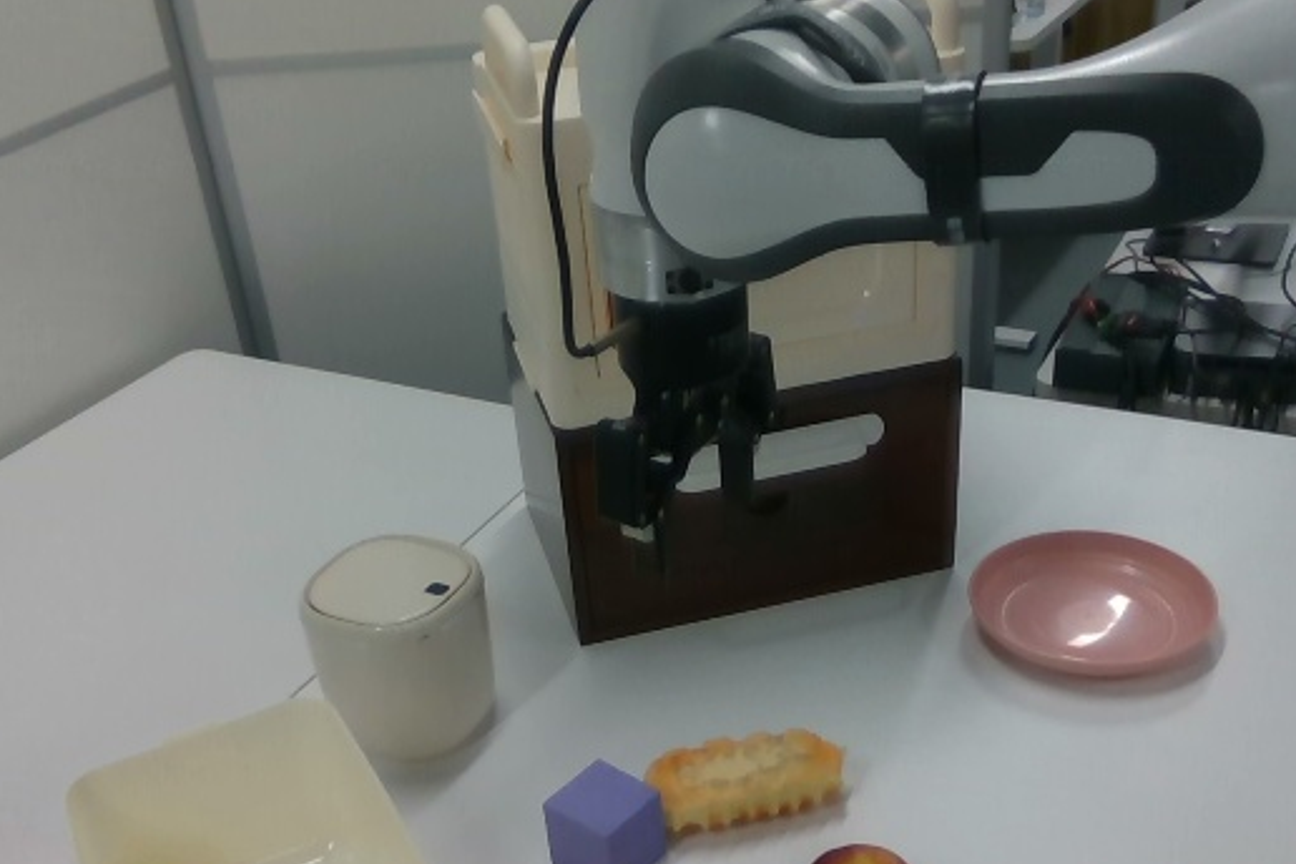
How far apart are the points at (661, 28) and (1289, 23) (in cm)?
28.0
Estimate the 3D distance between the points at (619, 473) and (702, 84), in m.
0.253
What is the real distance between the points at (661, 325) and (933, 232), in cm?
21.2
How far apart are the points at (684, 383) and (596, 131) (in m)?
0.142
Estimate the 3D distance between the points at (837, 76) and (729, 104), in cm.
5.7
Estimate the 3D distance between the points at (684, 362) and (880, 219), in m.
0.207
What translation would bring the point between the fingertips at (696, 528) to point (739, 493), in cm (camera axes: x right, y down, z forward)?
2.8, -2.2, 2.6
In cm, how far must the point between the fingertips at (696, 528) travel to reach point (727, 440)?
5.8
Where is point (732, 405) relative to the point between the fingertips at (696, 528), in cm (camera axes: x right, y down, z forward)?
1.8, -7.1, -4.4
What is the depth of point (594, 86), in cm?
75.6
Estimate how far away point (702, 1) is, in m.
0.722
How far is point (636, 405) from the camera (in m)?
0.851
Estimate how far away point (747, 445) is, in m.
0.934
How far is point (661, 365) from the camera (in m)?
0.829
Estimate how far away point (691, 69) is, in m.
0.648
